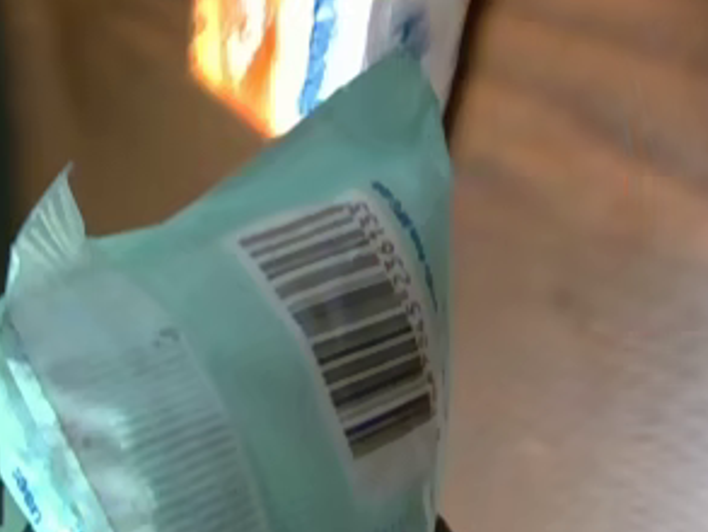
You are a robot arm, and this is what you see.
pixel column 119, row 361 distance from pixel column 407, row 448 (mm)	28
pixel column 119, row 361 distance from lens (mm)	62
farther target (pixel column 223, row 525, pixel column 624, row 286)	pixel column 624, row 286
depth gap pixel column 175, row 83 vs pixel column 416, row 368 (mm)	192
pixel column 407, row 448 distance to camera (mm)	73
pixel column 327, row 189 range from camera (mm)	80
